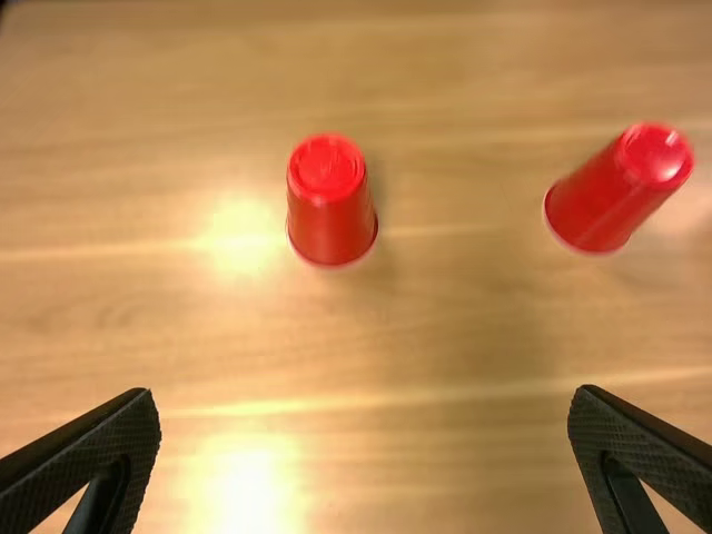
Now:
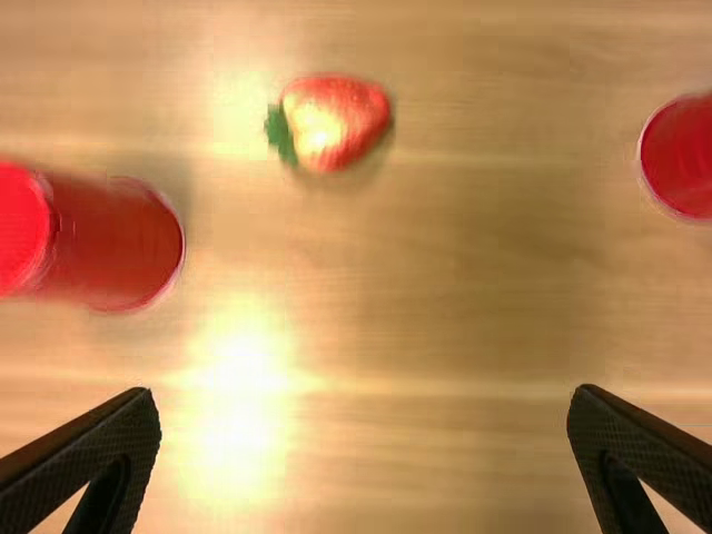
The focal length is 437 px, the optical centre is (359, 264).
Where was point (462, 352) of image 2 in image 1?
[444, 367]
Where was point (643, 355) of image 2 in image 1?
[584, 355]
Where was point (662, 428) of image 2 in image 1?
on the gripper
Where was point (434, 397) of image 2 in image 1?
[429, 406]
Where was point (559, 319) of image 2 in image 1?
[513, 335]
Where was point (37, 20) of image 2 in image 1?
[130, 176]
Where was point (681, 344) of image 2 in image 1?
[610, 344]
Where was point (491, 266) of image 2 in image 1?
[455, 302]
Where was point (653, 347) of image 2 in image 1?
[590, 348]
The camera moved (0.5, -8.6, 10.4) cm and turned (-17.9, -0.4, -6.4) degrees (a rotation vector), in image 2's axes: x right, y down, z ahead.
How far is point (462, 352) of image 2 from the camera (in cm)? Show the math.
Same point in image 1: (444, 367)
Lens distortion: small
Corrected for the turn = (444, 367) rotated by (17.9, 0.4, 6.4) degrees = (441, 238)
Disparity in y = 238 - 352 = -114 px
Pixels from centre = 238 - 264 = -26 px
Depth = (focal length * move down - pixels from centre * move ahead) / disparity = (437 * (-8.6) - (-26) * 10.4) / (-114) = (-3758.2 - (-270.4)) / (-114) = -3487.8 / (-114) = 30.6 cm
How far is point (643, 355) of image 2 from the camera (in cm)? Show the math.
Same point in image 1: (584, 355)
Lens distortion: small
Corrected for the turn = (584, 355) rotated by (17.9, 0.4, 6.4) degrees = (579, 242)
Disparity in y = 242 - 355 = -113 px
Pixels from centre = 242 - 264 = -22 px
Depth = (focal length * move down - pixels from centre * move ahead) / disparity = (437 * (-8.6) - (-22) * 10.4) / (-113) = (-3758.2 - (-228.8)) / (-113) = -3529.4 / (-113) = 31.2 cm
